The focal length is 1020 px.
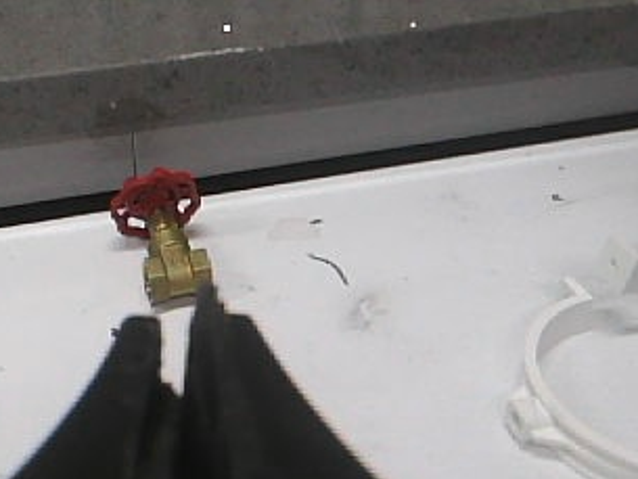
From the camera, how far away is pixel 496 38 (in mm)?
629

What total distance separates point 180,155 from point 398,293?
15.7 cm

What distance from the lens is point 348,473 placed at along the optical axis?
8.8 centimetres

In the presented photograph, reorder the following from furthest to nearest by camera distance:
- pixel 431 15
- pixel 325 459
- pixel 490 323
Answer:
1. pixel 431 15
2. pixel 490 323
3. pixel 325 459

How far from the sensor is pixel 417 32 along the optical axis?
0.608 m

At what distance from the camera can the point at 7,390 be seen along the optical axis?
0.480 meters

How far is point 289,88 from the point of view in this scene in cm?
60.3

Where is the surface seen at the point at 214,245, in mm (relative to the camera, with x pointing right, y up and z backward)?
(-59, -4, -585)

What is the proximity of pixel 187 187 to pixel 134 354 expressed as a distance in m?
0.465

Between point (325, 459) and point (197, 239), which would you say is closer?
point (325, 459)

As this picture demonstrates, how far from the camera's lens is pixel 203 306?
0.132 metres

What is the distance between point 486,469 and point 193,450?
0.367 m

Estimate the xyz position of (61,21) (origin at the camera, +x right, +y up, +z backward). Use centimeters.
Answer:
(-15.6, 13.2, -60.5)

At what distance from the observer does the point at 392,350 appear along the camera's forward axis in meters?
0.519

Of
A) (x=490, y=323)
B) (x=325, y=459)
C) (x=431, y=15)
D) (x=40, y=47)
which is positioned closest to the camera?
(x=325, y=459)

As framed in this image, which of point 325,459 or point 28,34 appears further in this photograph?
point 28,34

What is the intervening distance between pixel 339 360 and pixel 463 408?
0.062m

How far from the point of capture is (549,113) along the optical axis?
0.689 m

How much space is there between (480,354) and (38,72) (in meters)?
0.276

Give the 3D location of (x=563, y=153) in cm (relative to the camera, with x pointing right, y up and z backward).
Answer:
(15.6, 5.6, -68.3)

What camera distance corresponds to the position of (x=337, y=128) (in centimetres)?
64.0

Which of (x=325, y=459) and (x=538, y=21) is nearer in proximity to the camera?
(x=325, y=459)

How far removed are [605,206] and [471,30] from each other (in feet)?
0.426
